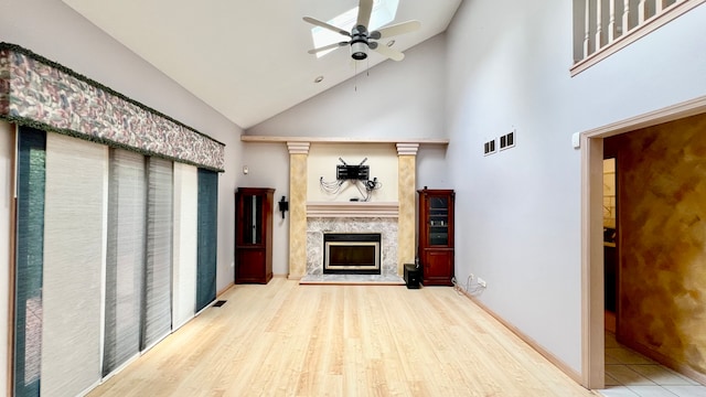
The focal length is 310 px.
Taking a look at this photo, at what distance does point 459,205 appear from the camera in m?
5.13

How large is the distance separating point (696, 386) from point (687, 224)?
1.25 m

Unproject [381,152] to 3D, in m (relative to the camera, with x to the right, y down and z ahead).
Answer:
(0.53, -0.87, 5.86)

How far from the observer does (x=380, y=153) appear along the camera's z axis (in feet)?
19.2

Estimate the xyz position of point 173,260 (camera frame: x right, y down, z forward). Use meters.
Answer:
(-1.93, 0.67, 3.32)

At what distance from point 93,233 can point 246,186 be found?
354cm

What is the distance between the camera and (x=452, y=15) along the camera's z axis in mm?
5391

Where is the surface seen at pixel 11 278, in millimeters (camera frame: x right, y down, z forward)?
(-1886, 442, 1705)

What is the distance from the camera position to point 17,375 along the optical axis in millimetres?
1710

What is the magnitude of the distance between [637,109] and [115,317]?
404 cm

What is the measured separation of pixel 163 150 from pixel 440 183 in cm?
454

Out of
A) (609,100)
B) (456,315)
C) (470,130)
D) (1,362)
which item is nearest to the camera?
(1,362)

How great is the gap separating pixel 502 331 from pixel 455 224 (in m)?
2.17

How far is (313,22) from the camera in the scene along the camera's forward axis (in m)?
2.71

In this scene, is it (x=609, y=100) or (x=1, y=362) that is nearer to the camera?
(x=1, y=362)

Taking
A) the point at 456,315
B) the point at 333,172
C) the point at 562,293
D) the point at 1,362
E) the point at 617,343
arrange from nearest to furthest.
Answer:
the point at 1,362 < the point at 562,293 < the point at 617,343 < the point at 456,315 < the point at 333,172

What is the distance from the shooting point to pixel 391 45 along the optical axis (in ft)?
17.5

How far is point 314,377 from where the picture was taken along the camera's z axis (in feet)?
8.09

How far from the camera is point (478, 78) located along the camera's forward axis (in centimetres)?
439

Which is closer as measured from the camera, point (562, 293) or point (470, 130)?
point (562, 293)

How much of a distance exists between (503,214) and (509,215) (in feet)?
0.43

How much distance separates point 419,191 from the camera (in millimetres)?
5477

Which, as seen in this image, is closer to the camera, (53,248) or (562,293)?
(53,248)
